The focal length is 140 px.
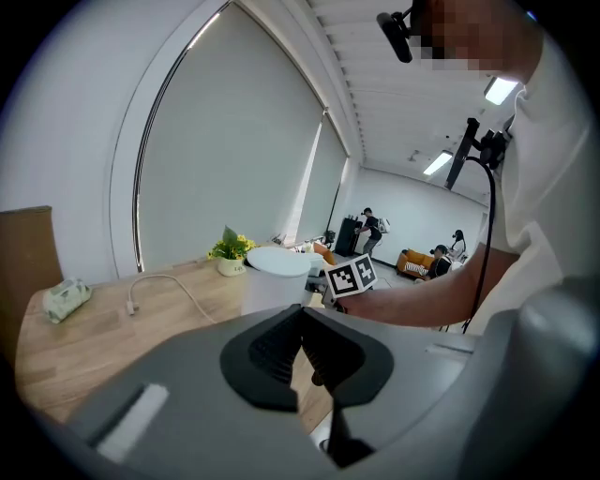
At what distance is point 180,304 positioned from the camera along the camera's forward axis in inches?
13.52

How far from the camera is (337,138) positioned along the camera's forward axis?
93.07 inches

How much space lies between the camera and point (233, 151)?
850mm

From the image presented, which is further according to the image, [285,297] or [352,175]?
[352,175]

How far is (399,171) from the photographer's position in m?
3.37

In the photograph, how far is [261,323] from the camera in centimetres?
7.7

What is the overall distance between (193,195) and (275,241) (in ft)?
3.46

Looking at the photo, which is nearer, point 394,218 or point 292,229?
point 292,229

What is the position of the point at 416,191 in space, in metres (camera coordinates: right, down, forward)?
(3.385, -1.365, 3.326)

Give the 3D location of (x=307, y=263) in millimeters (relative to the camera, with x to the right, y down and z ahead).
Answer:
(14, 54, 298)

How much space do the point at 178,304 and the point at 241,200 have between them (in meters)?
0.91

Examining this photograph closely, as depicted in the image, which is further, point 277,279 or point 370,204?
point 370,204

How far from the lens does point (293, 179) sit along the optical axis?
1631 millimetres

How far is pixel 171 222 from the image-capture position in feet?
2.10

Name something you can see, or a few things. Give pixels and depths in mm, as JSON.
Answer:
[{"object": "kettle", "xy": [274, 281], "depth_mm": 242}]

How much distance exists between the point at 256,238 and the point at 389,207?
3929 millimetres

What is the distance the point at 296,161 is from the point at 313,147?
18.43 inches

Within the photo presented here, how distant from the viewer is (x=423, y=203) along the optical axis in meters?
3.28
